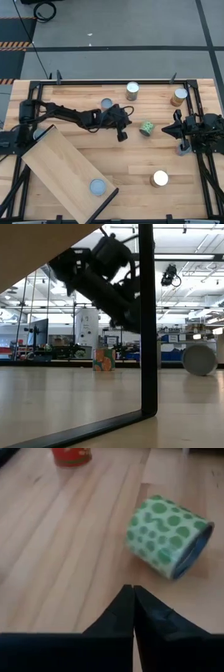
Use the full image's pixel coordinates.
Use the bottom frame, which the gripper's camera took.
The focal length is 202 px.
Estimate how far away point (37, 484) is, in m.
0.31
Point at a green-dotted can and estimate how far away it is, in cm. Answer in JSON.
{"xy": [170, 535], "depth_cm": 16.3}
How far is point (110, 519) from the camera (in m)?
0.26
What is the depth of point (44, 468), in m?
0.34
